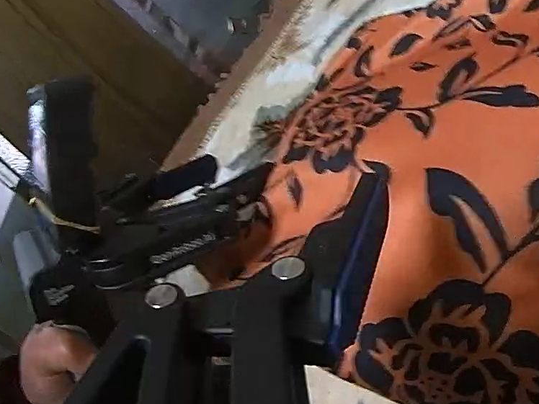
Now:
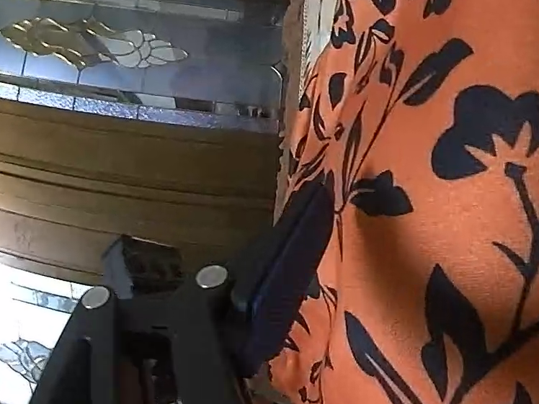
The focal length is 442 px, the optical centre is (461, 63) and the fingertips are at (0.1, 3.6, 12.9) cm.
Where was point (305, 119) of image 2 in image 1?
[347, 56]
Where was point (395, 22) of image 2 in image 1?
[499, 21]
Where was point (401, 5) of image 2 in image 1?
[512, 13]
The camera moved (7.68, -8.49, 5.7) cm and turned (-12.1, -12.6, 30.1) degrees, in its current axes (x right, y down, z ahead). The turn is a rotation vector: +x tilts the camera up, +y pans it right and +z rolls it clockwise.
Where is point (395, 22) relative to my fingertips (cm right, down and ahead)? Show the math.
Match in image 1: (499, 21)
Lens distortion: small
Without the rotation = (499, 21) rotated by (12.1, 12.6, -30.1) degrees = (546, -117)
Disparity in x = 546 - 395 = 151 px
Pixels from centre = 546 - 461 = 85 px
Depth = (focal length · move right - pixels from centre · move ahead) / disparity = (442 · 7.68 - 85 · 5.7) / 151 = (3394.56 - 484.5) / 151 = 2910.06 / 151 = 19.3 cm
Right of the camera = (x - centre x) · depth / focal length = (395 - 461) · 19.3 / 442 = -2.9 cm
Down from the camera = (y - centre y) · depth / focal length = (22 - 63) · 19.3 / 442 = -1.8 cm
From the fingertips = (right, down, depth) - fingertips = (-2.9, -1.8, 19.3) - (0.1, 3.6, 12.9) = (-3.0, -5.4, 6.4) cm
Between the fingers? no
